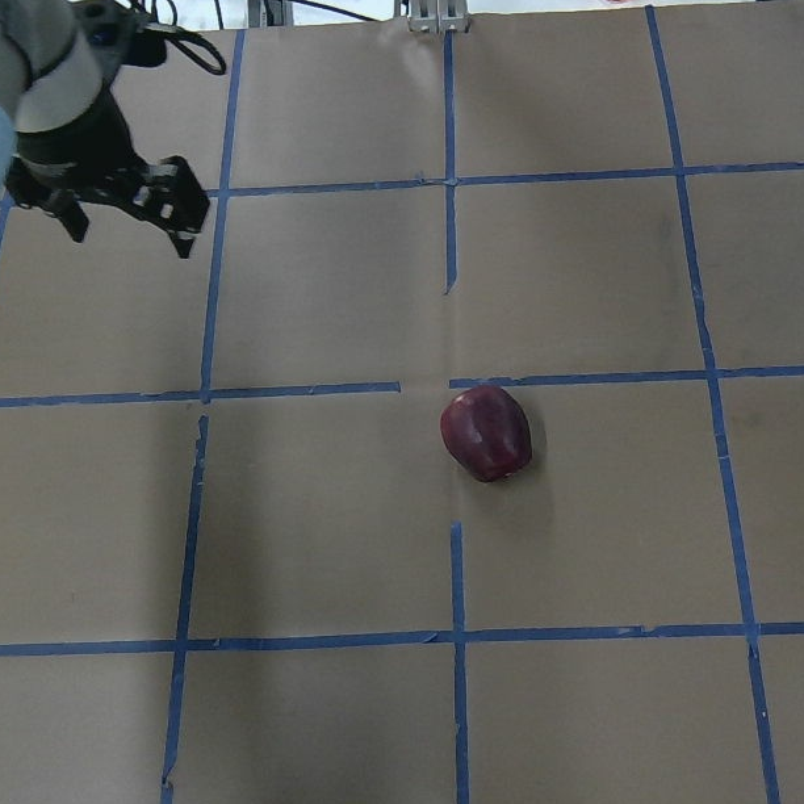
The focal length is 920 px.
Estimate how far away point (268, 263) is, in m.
0.952
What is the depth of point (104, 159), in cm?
61.8
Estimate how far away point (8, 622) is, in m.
0.809
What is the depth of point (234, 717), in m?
0.768
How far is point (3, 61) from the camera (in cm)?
46.5
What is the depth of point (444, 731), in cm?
75.5
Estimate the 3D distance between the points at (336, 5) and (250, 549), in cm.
74.8
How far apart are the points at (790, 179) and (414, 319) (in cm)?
42.0
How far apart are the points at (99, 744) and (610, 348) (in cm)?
57.8
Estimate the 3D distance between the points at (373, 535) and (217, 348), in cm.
25.2
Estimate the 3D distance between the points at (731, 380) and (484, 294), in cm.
25.2
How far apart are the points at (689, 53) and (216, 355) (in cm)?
62.6
